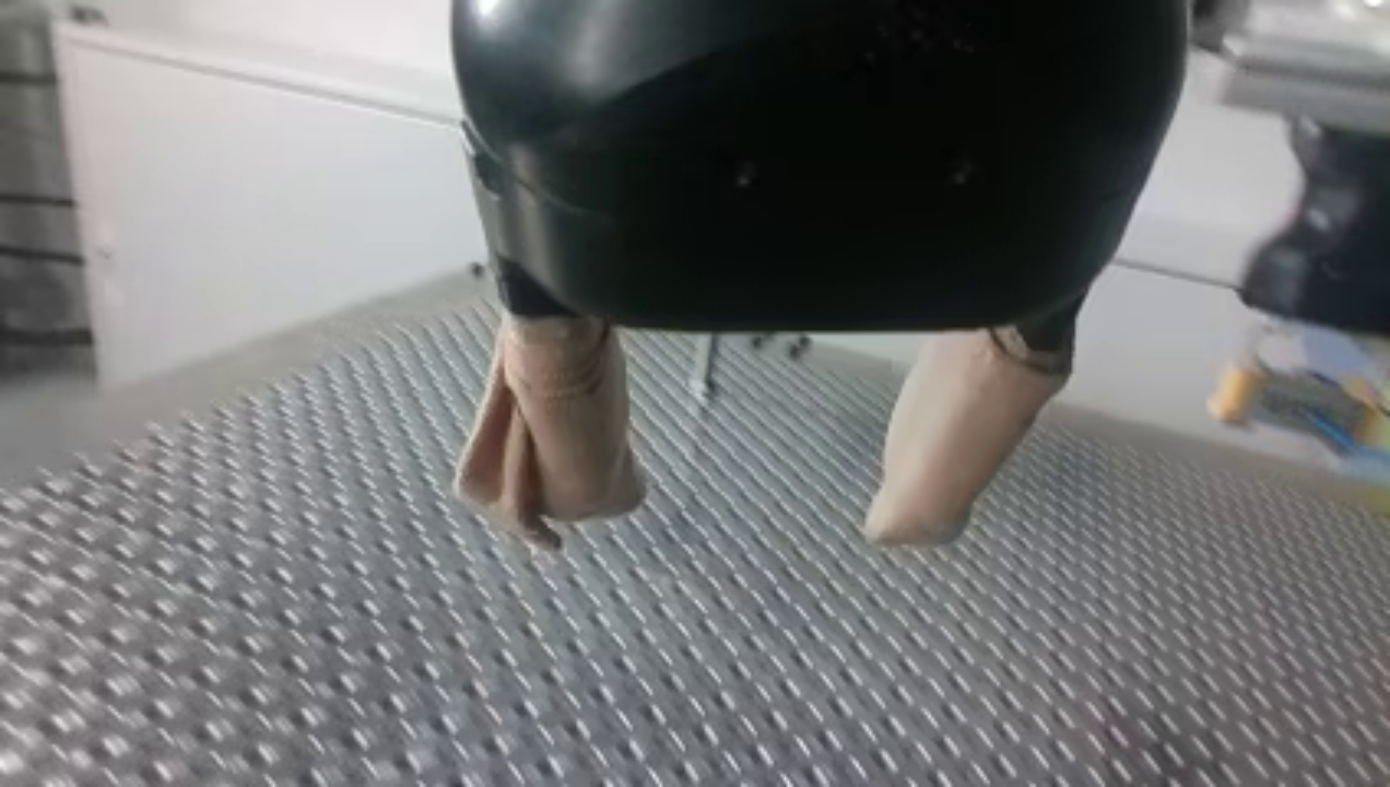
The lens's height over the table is 242 mm.
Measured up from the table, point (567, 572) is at 0 mm.
